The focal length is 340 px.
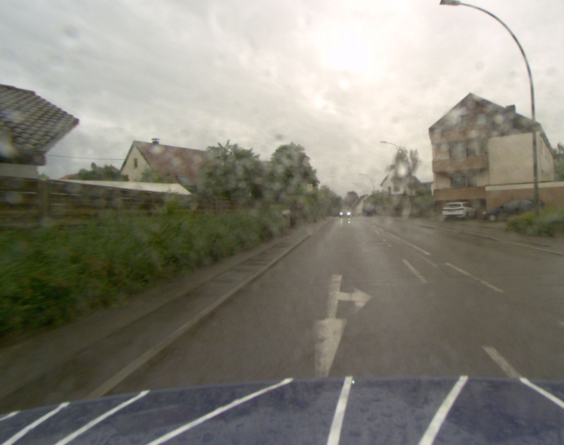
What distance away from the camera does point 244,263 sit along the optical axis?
9.95 metres

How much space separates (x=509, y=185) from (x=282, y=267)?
19885mm

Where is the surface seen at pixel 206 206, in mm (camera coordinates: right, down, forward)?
(-2415, -574, 12437)

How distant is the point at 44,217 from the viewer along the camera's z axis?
5.99m

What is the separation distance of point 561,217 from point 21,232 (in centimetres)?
1550

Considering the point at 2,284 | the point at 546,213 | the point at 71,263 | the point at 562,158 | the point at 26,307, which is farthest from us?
the point at 562,158

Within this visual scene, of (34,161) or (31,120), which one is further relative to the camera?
(31,120)

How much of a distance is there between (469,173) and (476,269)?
81.9 ft

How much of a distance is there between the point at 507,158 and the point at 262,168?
2167 cm

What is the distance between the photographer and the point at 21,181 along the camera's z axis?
350 inches

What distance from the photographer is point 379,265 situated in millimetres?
8622

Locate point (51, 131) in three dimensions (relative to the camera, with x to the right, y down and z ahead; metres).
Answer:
(-4.48, -1.85, 7.86)

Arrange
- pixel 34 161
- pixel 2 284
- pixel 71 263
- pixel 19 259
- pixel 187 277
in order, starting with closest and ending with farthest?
pixel 2 284 < pixel 19 259 < pixel 71 263 < pixel 34 161 < pixel 187 277

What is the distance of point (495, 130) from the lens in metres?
26.1

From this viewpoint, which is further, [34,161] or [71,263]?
[34,161]

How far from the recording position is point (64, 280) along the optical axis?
498 cm

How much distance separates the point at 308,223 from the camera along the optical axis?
31.2 m

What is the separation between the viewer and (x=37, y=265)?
16.8 ft

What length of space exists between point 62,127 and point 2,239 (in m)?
4.04

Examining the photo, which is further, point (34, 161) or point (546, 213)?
point (546, 213)

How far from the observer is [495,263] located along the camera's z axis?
7923 mm

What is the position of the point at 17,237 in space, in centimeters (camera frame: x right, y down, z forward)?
(-356, 19, 561)

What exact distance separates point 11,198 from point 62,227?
95 centimetres
